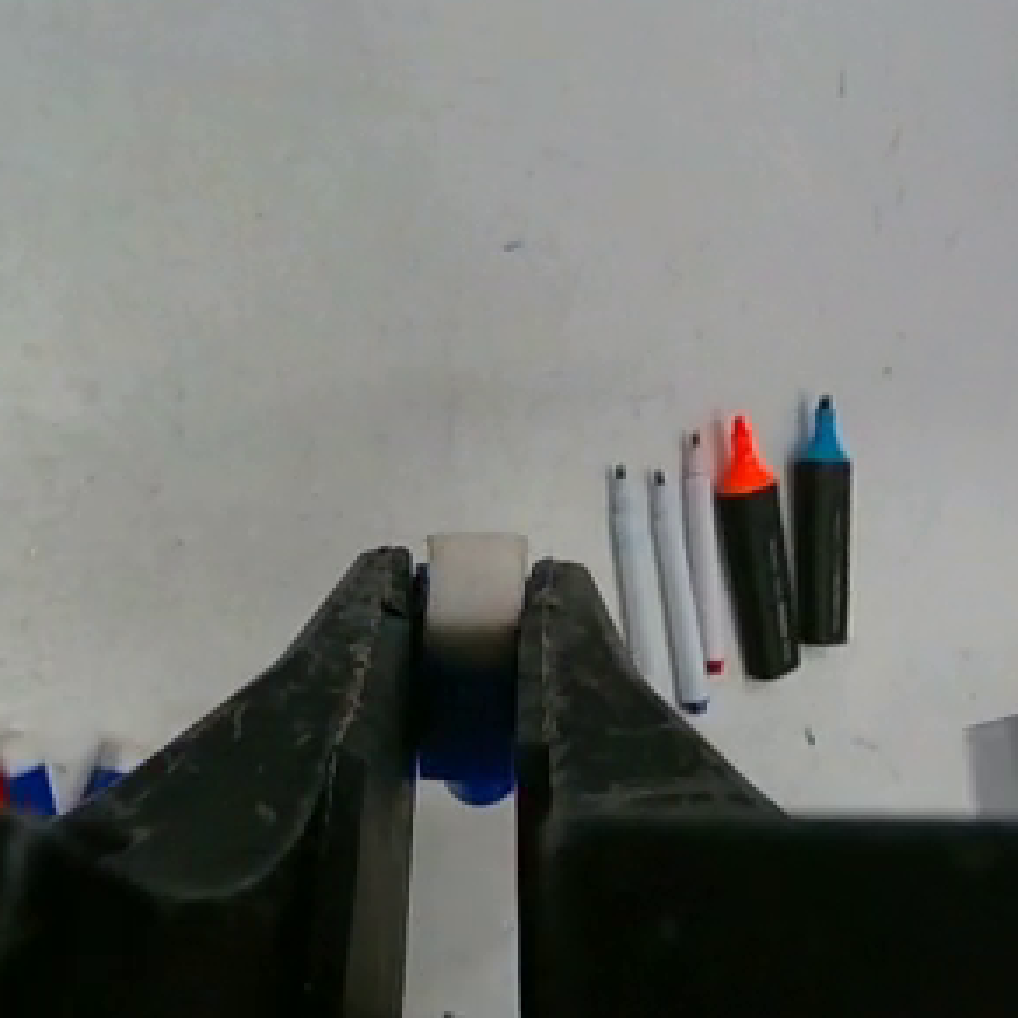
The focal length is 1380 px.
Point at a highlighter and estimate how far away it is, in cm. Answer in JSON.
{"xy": [746, 502], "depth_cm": 50.9}
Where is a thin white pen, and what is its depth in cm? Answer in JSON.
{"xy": [669, 512], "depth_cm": 49.1}
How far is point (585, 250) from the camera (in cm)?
48.0
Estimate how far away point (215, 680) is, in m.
0.369
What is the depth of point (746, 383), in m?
0.536
